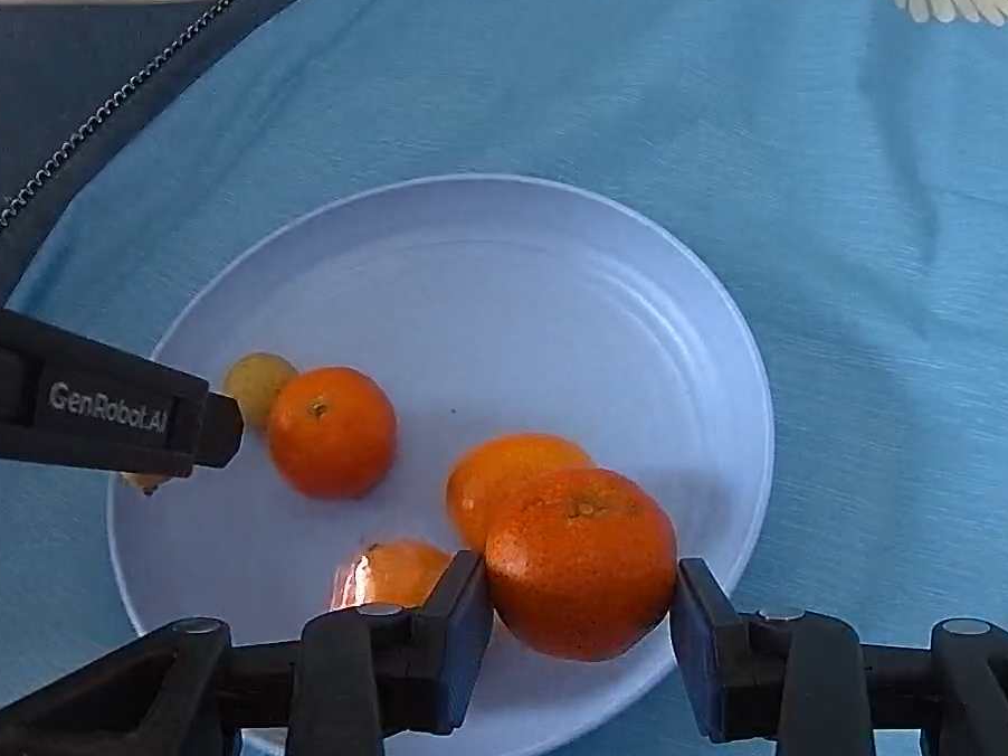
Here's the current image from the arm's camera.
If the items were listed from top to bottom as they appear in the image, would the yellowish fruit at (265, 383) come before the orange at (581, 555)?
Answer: yes
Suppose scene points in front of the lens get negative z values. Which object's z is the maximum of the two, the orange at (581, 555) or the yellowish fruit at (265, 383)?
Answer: the orange
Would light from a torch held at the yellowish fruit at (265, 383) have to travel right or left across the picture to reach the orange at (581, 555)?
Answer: right
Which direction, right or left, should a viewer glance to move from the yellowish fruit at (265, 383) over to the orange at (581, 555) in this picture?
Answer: right
